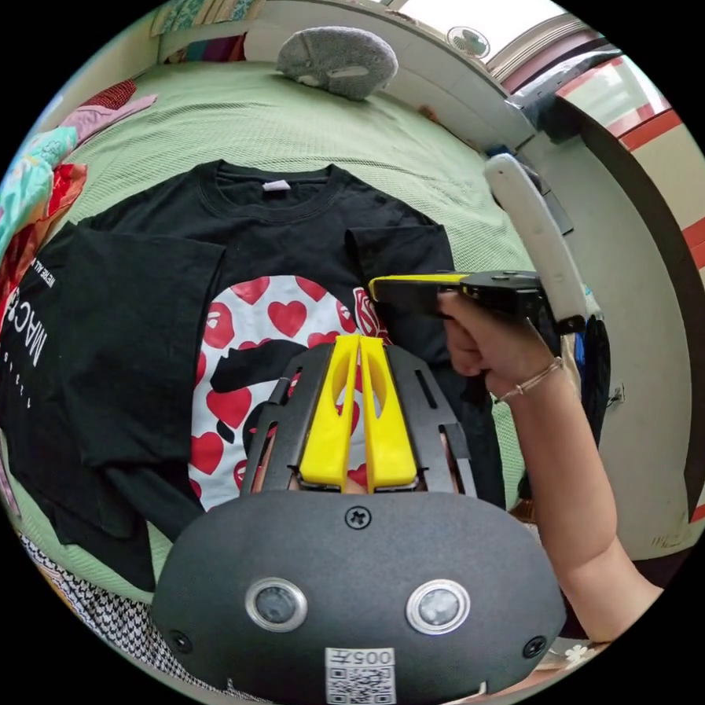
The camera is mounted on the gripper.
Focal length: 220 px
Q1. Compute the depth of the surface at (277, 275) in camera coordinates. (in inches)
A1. Close to 8.5 in.

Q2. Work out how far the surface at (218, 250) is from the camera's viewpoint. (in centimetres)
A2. The surface at (218, 250) sits about 18.6 cm away.

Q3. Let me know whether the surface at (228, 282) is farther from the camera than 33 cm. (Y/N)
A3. N

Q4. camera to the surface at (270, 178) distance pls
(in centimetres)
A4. The surface at (270, 178) sits about 23.7 cm away.

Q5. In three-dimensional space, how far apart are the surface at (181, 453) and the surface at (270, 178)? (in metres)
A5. Around 0.338 m, point to point.

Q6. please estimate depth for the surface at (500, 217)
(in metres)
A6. Somewhere near 0.549 m.

